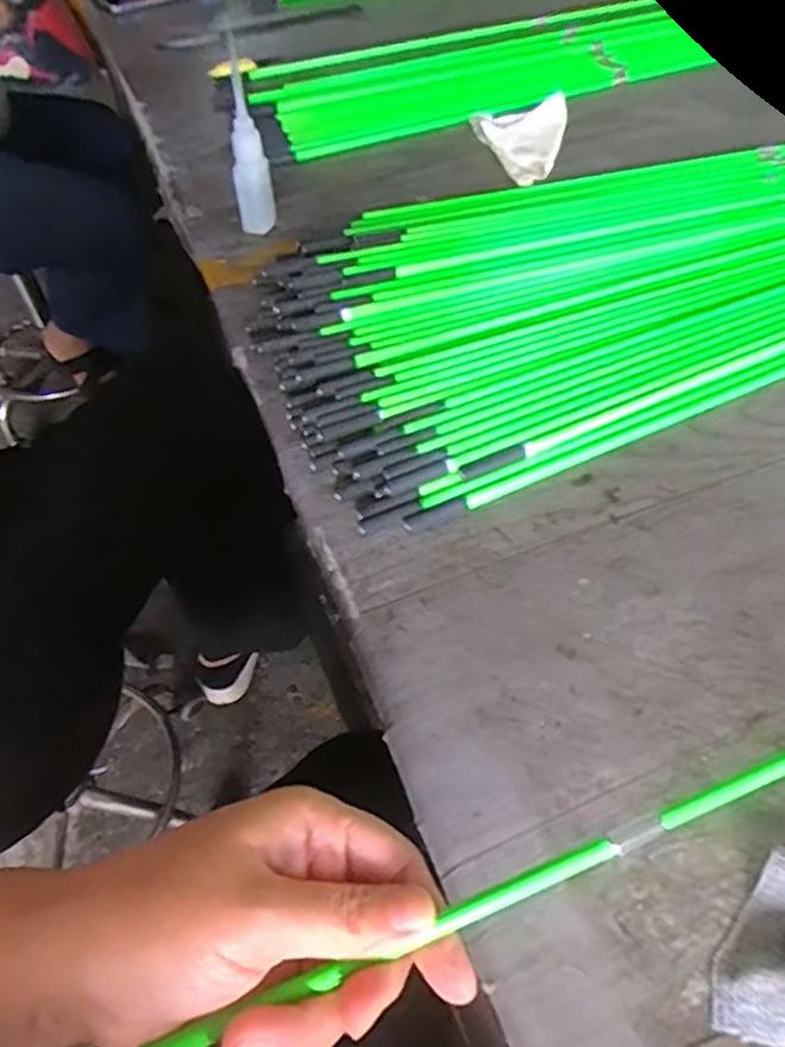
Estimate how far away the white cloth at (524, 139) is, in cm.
65.1
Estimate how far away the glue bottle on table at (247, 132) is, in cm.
52.3
